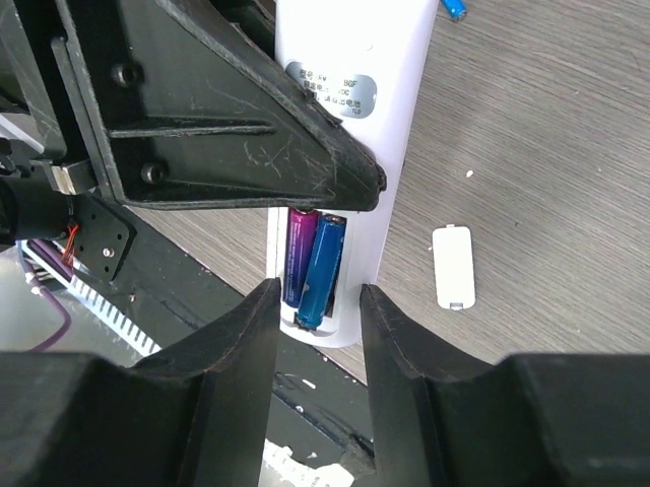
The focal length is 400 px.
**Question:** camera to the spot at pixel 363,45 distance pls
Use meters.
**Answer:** 0.103 m

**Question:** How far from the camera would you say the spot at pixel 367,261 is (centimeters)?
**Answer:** 14.1 cm

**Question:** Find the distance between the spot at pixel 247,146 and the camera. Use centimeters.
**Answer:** 11.8 cm

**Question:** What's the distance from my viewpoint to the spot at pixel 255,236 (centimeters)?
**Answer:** 35.4 cm

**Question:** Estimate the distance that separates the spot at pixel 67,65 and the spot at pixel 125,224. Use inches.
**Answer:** 12.5 in

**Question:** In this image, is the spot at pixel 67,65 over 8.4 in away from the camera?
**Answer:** no

